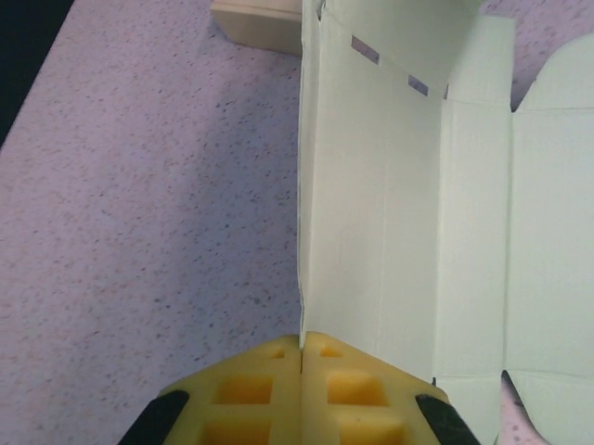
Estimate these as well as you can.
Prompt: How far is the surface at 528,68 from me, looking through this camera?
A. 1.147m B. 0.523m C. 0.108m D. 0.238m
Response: D

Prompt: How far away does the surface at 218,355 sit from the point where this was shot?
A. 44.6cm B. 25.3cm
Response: B

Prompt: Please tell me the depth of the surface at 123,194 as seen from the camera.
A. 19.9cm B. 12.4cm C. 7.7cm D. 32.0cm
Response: D

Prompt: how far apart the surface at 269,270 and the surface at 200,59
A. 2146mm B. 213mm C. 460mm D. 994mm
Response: B

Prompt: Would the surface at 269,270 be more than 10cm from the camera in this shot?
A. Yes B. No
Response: A

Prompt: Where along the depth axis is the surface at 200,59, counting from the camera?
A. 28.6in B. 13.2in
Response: B

